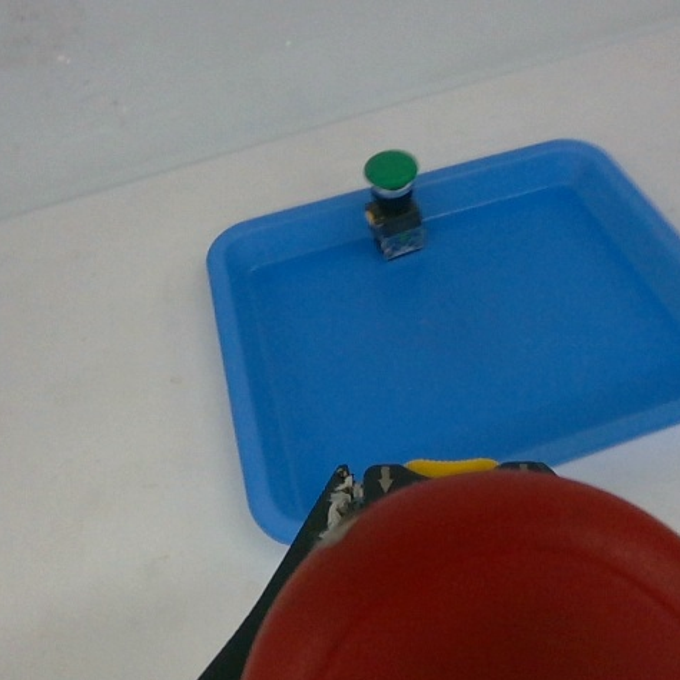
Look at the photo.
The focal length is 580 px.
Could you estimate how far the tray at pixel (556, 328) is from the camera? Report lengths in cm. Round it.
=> 40 centimeters from the camera.
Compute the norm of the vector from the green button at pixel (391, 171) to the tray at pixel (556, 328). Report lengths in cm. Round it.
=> approx 16 centimeters
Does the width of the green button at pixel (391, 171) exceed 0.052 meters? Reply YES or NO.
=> NO
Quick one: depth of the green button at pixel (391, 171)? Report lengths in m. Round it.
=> 0.39 meters.
